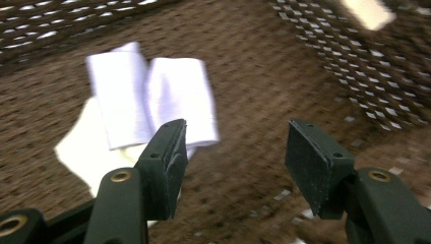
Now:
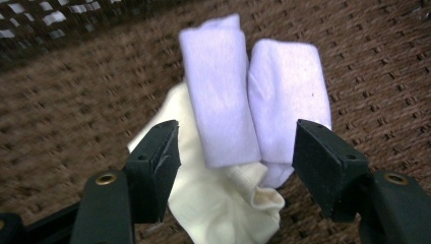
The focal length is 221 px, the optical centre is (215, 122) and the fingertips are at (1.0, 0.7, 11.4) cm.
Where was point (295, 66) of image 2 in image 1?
[182, 74]
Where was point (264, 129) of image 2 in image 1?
[155, 120]
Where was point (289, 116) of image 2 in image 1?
[178, 110]
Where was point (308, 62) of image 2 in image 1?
[194, 70]
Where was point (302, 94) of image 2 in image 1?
[190, 93]
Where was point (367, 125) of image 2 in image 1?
[248, 112]
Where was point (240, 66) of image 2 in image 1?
[136, 77]
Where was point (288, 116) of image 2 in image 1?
[177, 110]
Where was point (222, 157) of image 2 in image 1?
[120, 140]
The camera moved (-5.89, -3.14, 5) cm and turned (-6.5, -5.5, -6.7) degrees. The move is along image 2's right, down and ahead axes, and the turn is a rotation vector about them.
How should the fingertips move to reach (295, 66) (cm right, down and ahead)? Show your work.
In image 1: (182, 74)
Lens distortion: small
Corrected for the turn = (182, 74) rotated by (6.5, 5.5, 6.7) degrees = (210, 45)
Disparity in x = 210 - 295 = -85 px
Pixels from centre = 210 - 215 = -5 px
Depth = (focal length * move right - pixels from centre * move ahead) / disparity = (221 * (-5.89) - (-5) * 5) / (-85) = (-1301.69 - (-25)) / (-85) = -1276.69 / (-85) = 15.0 cm
Right of the camera = (x - centre x) * depth / focal length = (295 - 215) * 15.0 / 221 = 5.4 cm
Down from the camera = (y - centre y) * depth / focal length = (66 - 122) * 15.0 / 221 = -3.8 cm
From the fingertips = (right, down, depth) - fingertips = (5.4, -3.8, 15.0) - (1.0, 0.7, 11.4) = (4.4, -4.5, 3.6) cm
Is that point where the fingertips would close? no
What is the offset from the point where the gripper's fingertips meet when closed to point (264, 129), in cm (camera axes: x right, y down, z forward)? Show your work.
In image 1: (155, 120)
Lens distortion: small
Corrected for the turn = (155, 120) rotated by (6.5, 5.5, 6.7) degrees = (179, 89)
Disparity in x = 179 - 264 = -85 px
Pixels from centre = 179 - 215 = -36 px
Depth = (focal length * move right - pixels from centre * move ahead) / disparity = (221 * (-5.89) - (-36) * 5) / (-85) = (-1301.69 - (-180)) / (-85) = -1121.69 / (-85) = 13.2 cm
Right of the camera = (x - centre x) * depth / focal length = (264 - 215) * 13.2 / 221 = 2.9 cm
Down from the camera = (y - centre y) * depth / focal length = (129 - 122) * 13.2 / 221 = 0.4 cm
From the fingertips = (right, down, depth) - fingertips = (2.9, 0.4, 13.2) - (1.0, 0.7, 11.4) = (1.9, -0.3, 1.8) cm
Is that point where the fingertips would close? no
